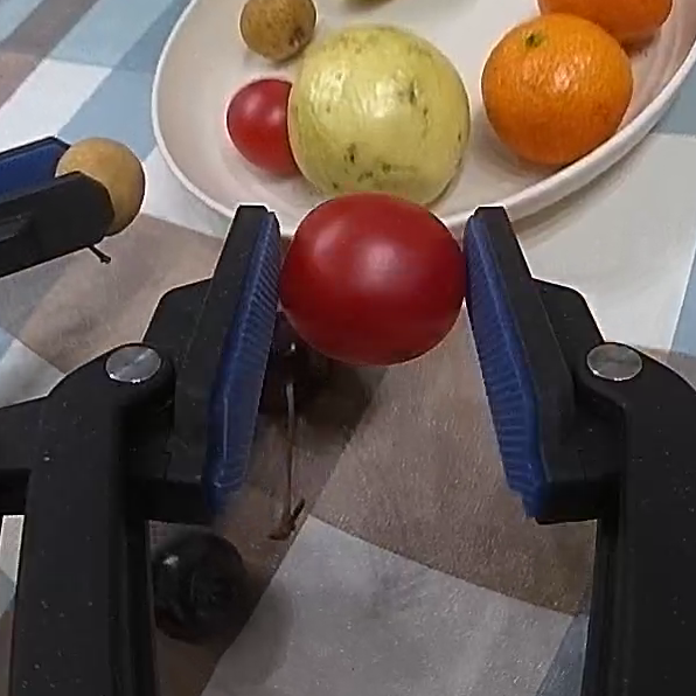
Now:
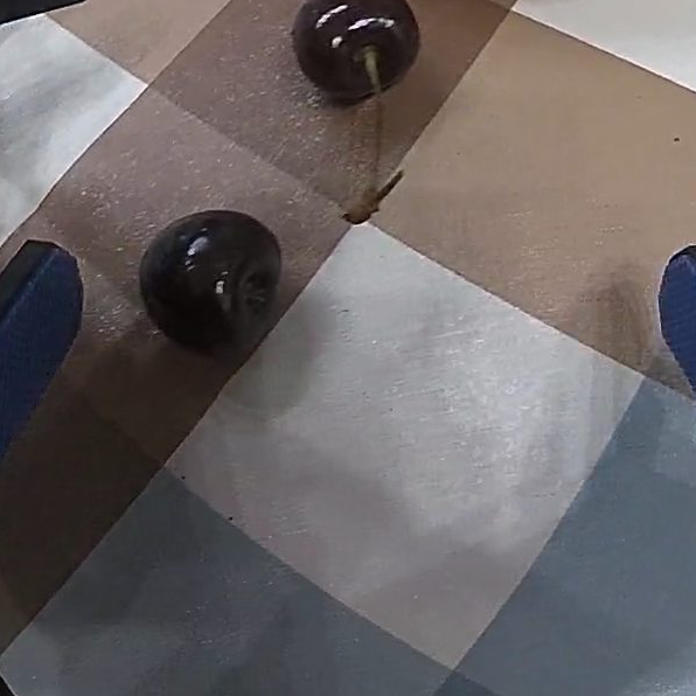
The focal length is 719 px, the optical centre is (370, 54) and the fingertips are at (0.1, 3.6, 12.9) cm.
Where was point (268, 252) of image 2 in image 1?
[229, 561]
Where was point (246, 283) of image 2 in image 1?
[200, 592]
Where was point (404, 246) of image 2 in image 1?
[349, 536]
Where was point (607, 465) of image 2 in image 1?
[546, 689]
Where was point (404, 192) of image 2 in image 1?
[336, 491]
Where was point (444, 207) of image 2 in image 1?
[377, 495]
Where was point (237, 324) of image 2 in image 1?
[205, 622]
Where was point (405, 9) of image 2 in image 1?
[299, 337]
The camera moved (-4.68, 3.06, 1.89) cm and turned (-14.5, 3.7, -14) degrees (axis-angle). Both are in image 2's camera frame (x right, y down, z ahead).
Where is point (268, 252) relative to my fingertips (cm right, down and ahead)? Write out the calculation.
Match in image 1: (229, 561)
Lens distortion: too large to triangulate
Estimated depth ≈ 13.8 cm
Right of the camera ≈ -2.0 cm
Down from the camera ≈ 4.0 cm
Offset = (right, down, depth) − fingertips = (-2.0, 4.0, 13.8) − (0.1, 3.6, 12.9) = (-2.1, 0.4, 0.9) cm
Between the fingers? maybe
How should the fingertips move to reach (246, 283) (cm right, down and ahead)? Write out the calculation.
Match in image 1: (200, 592)
Lens distortion: too large to triangulate
Estimated depth ≈ 13.2 cm
Right of the camera ≈ -2.4 cm
Down from the camera ≈ 4.4 cm
Offset = (right, down, depth) − fingertips = (-2.4, 4.4, 13.2) − (0.1, 3.6, 12.9) = (-2.5, 0.8, 0.3) cm
Between the fingers? maybe
